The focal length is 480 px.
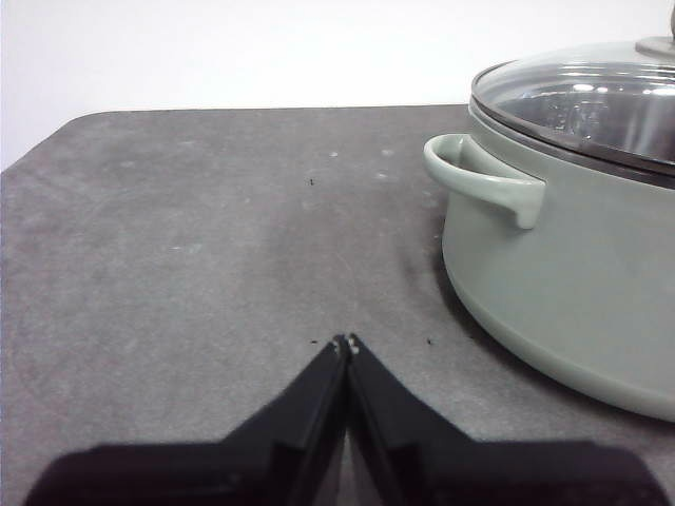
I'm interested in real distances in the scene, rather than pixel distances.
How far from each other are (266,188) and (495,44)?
1.471 feet

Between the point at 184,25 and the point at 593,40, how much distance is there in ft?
1.961

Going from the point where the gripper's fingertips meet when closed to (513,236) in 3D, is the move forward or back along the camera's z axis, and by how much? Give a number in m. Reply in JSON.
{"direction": "forward", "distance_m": 0.109}

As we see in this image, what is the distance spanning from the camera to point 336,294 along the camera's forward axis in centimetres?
34.5

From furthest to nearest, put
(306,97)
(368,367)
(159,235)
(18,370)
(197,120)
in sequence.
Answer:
(306,97) → (197,120) → (159,235) → (18,370) → (368,367)

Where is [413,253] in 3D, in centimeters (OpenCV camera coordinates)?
(5.6, 0.0, 39.2)

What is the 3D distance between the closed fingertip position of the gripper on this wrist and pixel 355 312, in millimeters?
195

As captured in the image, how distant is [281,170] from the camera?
0.540m

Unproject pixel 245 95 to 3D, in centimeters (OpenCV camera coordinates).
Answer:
(-15.3, -24.2, 73.4)

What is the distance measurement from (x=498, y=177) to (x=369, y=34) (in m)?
0.557

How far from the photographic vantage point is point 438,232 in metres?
0.420

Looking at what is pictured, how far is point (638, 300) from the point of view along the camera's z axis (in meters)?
0.207

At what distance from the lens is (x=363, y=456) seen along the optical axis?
0.097 meters

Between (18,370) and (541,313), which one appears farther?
(18,370)

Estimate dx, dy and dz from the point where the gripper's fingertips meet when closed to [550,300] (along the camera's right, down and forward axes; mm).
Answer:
(101, -4, 104)

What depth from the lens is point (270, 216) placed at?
1.463 ft

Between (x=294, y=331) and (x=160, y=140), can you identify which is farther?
(x=160, y=140)

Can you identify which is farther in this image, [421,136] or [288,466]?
[421,136]

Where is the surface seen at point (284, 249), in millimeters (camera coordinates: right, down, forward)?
(-51, -4, 397)

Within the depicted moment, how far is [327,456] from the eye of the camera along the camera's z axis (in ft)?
0.322

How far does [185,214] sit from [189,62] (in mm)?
358

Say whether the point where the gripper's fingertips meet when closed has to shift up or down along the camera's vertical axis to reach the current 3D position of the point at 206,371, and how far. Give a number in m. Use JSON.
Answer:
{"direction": "down", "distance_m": 0.042}

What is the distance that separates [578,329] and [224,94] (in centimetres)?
64.3

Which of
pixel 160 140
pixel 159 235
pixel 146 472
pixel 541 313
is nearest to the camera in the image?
pixel 146 472

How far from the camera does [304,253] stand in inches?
15.42

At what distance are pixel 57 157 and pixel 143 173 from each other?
0.128m

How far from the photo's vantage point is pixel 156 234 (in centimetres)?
41.7
